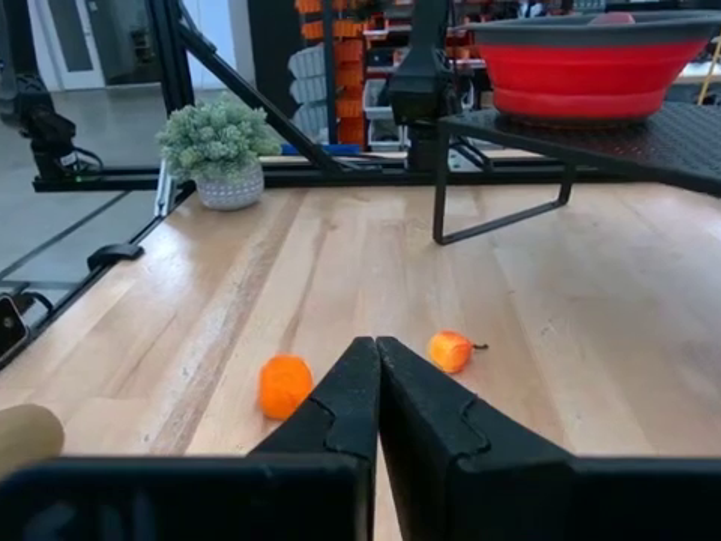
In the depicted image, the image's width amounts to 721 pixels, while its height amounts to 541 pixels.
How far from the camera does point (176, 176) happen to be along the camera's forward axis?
2.041ft

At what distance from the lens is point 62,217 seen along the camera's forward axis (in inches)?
115.41

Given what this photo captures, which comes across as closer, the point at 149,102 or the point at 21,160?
the point at 21,160

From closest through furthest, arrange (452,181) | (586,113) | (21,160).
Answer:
(586,113) → (452,181) → (21,160)

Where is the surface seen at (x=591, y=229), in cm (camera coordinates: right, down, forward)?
(26.3, -4.7, 57.6)

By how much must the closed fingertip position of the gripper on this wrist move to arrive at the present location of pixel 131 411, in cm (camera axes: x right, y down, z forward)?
(-16.4, 8.0, 21.9)

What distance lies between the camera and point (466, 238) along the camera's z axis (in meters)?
0.56

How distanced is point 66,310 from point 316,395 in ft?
1.52

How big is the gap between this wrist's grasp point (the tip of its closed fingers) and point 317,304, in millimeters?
340

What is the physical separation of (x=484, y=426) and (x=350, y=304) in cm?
38.1

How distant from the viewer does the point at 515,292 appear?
1.502 feet

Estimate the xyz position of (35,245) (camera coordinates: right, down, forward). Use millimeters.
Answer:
(-1812, -138, 2559)

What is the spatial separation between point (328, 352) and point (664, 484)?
35.4 cm

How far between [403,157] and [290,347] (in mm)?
489

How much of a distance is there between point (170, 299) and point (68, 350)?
0.333 ft

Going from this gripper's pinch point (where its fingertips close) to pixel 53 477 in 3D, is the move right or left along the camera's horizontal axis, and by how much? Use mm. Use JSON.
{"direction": "left", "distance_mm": 24}

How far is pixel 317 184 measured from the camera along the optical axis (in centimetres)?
73.9

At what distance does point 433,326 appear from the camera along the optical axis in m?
0.41

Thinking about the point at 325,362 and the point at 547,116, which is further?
the point at 547,116

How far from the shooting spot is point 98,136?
3679mm

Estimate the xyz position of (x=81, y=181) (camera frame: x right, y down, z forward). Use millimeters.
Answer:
(-457, -146, 761)

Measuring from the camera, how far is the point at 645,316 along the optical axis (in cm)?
41.9

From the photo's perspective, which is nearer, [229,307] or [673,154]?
[673,154]

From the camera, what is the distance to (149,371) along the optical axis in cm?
36.6

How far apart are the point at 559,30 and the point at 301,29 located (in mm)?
2748

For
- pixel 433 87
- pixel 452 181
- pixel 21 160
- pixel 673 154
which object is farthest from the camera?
pixel 21 160

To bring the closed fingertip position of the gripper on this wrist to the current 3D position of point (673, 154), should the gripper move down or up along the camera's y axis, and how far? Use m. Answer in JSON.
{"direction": "up", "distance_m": 0.101}
